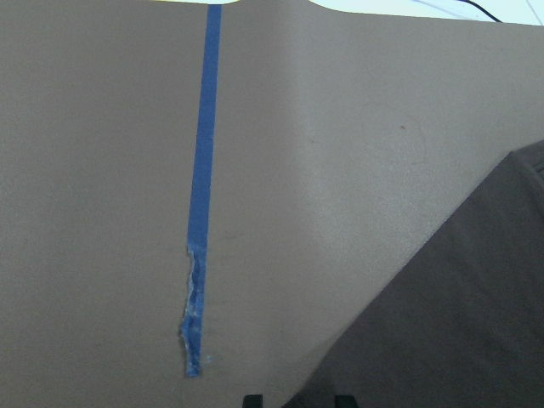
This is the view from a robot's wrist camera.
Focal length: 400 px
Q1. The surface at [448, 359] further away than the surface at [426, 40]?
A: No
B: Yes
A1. A: No

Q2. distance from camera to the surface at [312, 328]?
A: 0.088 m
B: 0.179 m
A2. B: 0.179 m

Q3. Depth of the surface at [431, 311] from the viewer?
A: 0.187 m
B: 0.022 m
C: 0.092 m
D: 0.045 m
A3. A: 0.187 m

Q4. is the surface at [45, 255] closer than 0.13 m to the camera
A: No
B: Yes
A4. A: No

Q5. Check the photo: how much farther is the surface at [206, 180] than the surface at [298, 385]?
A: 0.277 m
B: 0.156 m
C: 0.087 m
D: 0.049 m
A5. D: 0.049 m

